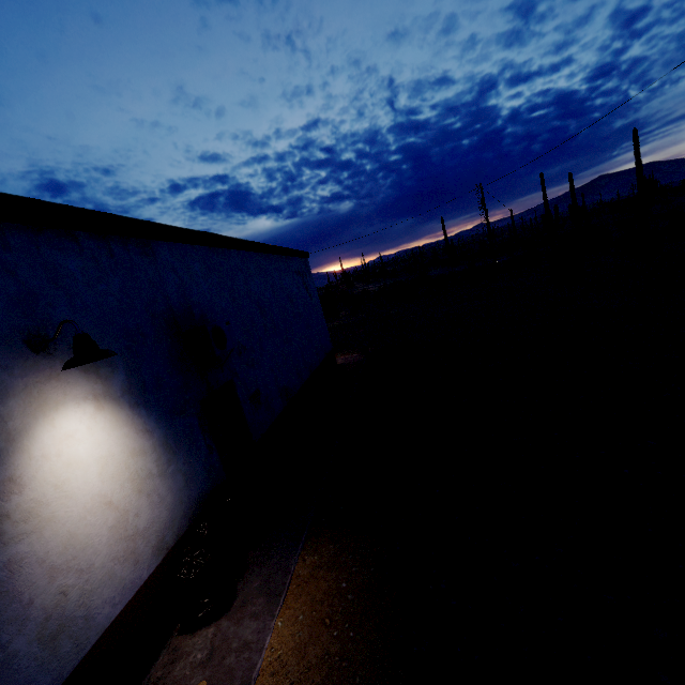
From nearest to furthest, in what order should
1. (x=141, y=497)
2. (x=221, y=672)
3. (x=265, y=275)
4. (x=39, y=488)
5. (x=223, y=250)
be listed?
(x=39, y=488)
(x=221, y=672)
(x=141, y=497)
(x=223, y=250)
(x=265, y=275)

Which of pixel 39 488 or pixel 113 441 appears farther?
pixel 113 441

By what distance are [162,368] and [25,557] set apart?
2463 mm

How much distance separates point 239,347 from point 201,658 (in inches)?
190

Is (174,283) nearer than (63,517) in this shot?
No

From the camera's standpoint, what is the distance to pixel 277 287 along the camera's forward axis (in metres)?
10.2

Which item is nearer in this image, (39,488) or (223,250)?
(39,488)

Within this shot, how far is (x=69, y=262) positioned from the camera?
3.85 meters

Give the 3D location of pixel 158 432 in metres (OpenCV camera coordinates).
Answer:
(-2.43, 1.20, 4.54)

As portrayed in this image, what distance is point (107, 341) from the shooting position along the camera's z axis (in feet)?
13.4

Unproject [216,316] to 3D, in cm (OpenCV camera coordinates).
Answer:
(-241, -50, 657)

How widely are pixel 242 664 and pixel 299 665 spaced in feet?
2.03

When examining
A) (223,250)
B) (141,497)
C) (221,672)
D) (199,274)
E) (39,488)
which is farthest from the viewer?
(223,250)

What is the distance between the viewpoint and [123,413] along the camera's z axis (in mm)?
4086

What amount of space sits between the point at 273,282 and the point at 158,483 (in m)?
6.64

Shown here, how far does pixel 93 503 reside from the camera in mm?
3502

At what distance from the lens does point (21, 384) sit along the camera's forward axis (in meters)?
3.12

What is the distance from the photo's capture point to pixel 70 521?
3248 mm

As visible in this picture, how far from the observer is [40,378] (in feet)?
10.8

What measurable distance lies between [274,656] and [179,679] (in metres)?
1.00

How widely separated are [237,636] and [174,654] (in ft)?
2.30

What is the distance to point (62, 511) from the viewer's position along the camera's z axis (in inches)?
126

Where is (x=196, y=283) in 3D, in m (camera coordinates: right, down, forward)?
(-2.63, -1.07, 6.17)
